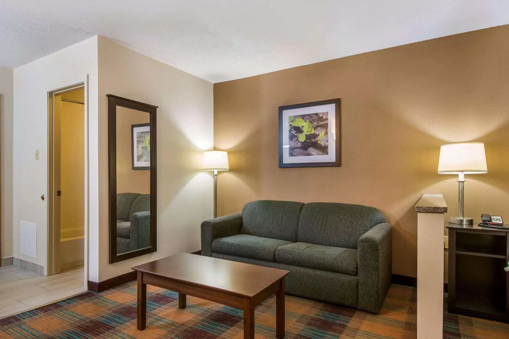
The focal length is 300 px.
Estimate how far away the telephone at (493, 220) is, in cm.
249.2
